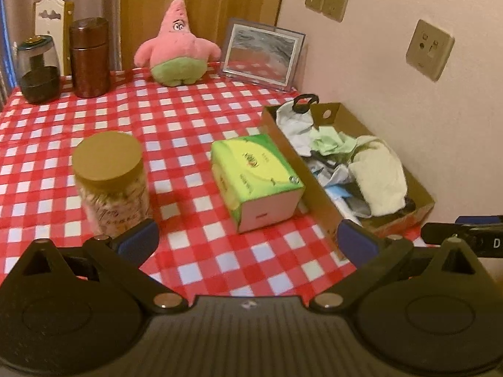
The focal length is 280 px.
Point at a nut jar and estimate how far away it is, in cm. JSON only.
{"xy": [107, 163], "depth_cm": 29.0}
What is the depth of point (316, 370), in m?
0.037
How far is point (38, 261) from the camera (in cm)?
6.7
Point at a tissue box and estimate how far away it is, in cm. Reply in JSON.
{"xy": [260, 189], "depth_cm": 36.1}
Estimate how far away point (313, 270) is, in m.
0.363
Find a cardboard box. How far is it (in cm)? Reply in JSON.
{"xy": [334, 115], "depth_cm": 65.7}
